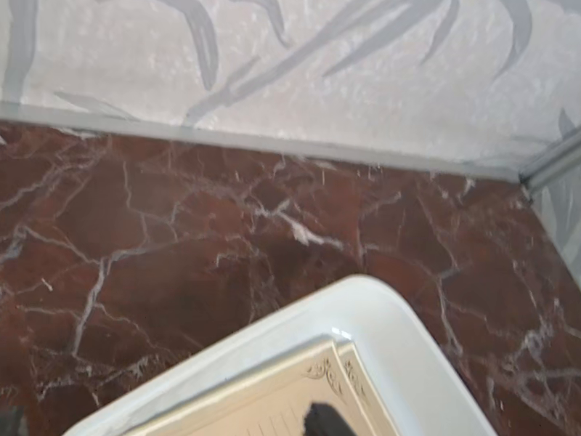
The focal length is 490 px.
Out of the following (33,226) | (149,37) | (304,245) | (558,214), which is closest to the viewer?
(33,226)

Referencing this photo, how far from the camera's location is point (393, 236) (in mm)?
641

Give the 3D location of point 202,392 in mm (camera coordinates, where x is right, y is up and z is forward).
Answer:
(-73, -130, 403)

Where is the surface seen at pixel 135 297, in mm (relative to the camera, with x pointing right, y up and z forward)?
(-134, -65, 413)

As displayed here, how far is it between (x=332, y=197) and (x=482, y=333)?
0.21 meters

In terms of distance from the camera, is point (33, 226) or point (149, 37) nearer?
point (33, 226)

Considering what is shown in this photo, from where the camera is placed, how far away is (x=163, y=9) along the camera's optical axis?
423 millimetres

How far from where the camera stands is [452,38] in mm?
596

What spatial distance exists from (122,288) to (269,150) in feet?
0.85

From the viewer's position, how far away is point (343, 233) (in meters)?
0.59

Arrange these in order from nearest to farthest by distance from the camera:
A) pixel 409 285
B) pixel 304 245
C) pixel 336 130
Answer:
1. pixel 304 245
2. pixel 409 285
3. pixel 336 130

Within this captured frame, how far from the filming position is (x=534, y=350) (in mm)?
675

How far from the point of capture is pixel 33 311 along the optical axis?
0.36 m

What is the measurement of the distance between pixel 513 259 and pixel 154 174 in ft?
1.65

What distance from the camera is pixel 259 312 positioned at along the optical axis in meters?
0.48

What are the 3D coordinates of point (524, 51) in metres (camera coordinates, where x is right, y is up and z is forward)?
(0.271, 0.192, 0.658)

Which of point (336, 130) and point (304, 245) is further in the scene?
point (336, 130)

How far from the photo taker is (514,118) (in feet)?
2.57

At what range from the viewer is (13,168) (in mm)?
399

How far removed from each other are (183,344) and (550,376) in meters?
0.45

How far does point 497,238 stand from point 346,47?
1.141 ft

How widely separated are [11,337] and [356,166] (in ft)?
1.51

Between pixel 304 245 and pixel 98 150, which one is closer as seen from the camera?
pixel 98 150
